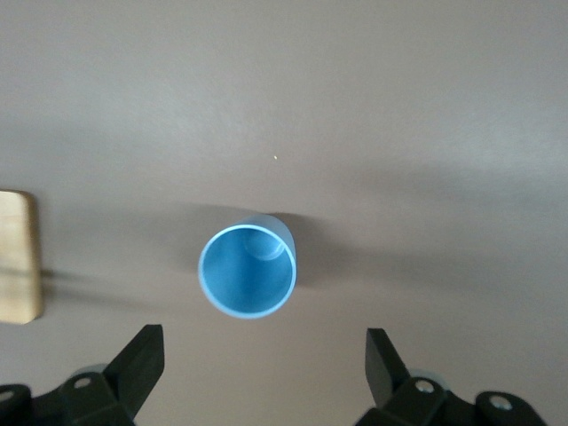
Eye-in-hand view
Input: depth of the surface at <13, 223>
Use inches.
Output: I'd say 15.1 inches.
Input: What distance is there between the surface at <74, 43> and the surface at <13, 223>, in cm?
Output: roughly 20.8 centimeters
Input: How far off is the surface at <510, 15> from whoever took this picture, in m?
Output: Roughly 0.313 meters.
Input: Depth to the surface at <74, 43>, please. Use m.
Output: Roughly 0.347 meters.
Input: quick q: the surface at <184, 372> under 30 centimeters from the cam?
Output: no
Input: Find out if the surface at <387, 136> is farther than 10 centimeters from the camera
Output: yes
